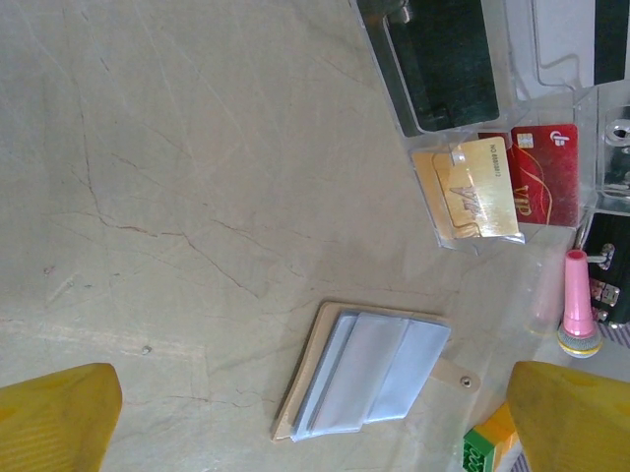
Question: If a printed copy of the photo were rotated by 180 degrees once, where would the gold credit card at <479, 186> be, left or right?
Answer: Left

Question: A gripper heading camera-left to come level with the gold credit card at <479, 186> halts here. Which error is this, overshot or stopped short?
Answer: Overshot

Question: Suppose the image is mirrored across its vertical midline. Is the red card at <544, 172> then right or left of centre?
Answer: Left

